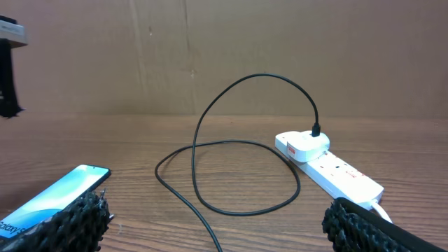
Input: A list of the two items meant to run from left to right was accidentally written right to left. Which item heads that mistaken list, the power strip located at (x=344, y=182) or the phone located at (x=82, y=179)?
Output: the power strip
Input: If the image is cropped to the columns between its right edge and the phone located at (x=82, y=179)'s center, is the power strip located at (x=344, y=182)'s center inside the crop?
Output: yes
